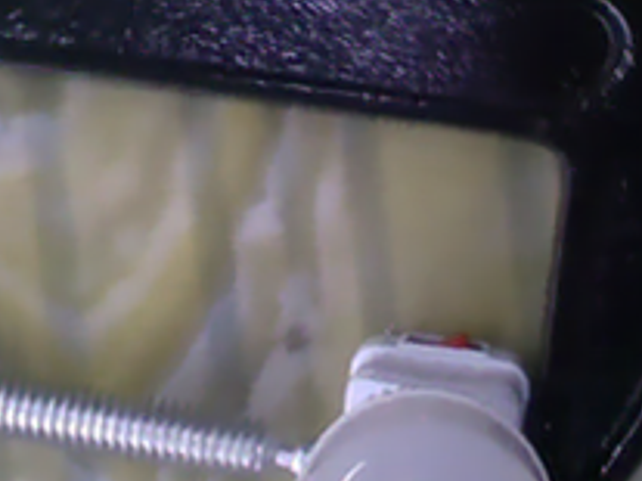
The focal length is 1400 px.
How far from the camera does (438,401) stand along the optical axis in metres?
0.246

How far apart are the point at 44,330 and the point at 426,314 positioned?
9.7cm

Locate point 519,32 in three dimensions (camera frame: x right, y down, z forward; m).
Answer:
(0.047, -0.049, 0.327)

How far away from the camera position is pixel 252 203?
355 mm

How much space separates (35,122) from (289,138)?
0.212 ft

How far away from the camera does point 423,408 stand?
0.244 meters

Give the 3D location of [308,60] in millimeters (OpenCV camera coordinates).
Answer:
(-3, -43, 335)

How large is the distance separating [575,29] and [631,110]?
0.023 m

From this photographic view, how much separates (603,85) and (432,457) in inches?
5.05

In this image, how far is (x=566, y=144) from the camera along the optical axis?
0.327 meters

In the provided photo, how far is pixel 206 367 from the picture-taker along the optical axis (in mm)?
360

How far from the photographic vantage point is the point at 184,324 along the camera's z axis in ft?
1.181

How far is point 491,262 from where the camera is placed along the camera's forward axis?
1.141 feet

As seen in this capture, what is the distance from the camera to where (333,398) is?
1.169ft

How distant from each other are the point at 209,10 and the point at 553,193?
0.096 meters

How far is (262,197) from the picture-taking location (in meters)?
0.355

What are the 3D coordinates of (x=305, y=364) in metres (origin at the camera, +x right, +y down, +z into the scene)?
(-0.004, 0.031, 0.357)
